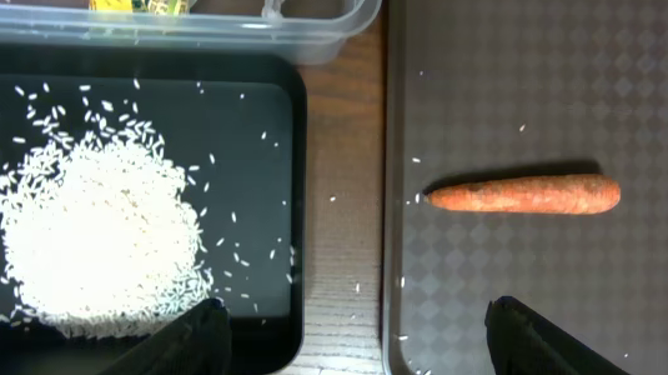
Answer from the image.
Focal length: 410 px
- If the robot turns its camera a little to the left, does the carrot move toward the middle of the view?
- No
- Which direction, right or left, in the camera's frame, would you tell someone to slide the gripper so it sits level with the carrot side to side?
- Right
